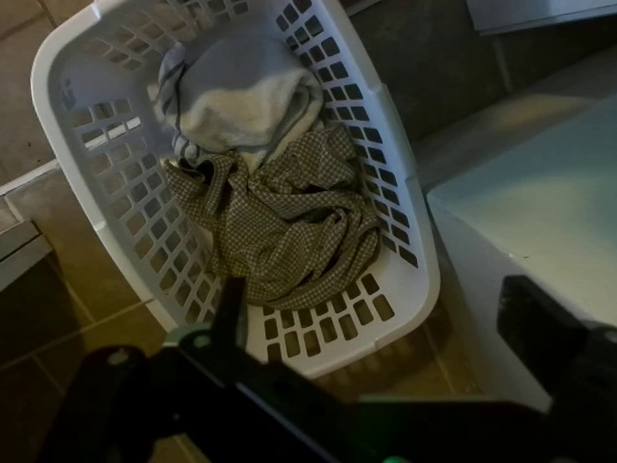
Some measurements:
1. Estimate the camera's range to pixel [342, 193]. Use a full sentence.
The estimated depth of pixel [342, 193] from the camera is 76.9 cm.
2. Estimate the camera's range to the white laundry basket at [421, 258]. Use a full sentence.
The estimated depth of the white laundry basket at [421, 258] from the camera is 68.7 cm.
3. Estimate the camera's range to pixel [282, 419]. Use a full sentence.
The estimated depth of pixel [282, 419] from the camera is 8.2 cm.
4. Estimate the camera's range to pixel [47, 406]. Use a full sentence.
The estimated depth of pixel [47, 406] from the camera is 94.6 cm.
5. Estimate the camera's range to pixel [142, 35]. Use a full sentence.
The estimated depth of pixel [142, 35] from the camera is 60.6 cm.
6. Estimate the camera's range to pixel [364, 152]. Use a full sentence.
The estimated depth of pixel [364, 152] from the camera is 72.7 cm.
